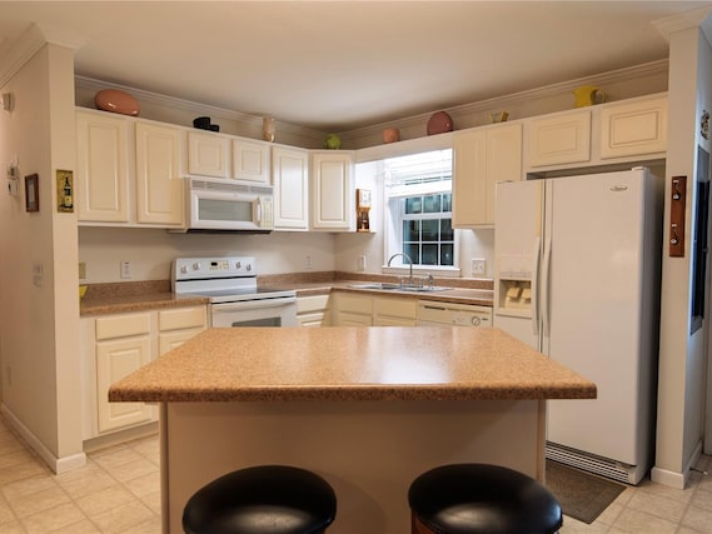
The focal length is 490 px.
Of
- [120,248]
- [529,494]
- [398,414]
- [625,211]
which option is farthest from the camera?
[120,248]

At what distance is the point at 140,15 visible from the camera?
8.17ft

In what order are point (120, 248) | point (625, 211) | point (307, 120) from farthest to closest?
point (307, 120)
point (120, 248)
point (625, 211)

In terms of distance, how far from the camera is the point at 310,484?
1.23 meters

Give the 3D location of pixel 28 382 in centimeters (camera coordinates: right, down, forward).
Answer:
(-213, 75, 318)

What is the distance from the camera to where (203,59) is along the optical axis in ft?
10.0

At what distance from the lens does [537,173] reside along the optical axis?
3.36m

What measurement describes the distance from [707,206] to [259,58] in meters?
2.84

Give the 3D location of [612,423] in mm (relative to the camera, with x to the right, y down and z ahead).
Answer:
(1390, 847, 2611)

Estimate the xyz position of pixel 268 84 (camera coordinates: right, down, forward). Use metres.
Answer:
(-0.64, -1.33, 3.53)

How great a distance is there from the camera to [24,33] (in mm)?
2702

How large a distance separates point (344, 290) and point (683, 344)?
8.28 ft

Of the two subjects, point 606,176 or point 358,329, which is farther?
point 606,176

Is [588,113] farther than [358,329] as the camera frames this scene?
Yes

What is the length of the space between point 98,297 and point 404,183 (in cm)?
275

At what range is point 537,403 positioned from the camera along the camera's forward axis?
148 centimetres

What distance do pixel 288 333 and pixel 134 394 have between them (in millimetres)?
750

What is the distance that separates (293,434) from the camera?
1.47m

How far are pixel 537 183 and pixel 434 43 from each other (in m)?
1.01

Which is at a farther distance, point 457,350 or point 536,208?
point 536,208

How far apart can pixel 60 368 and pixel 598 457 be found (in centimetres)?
307

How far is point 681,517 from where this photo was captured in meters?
2.27

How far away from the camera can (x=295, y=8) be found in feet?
7.87
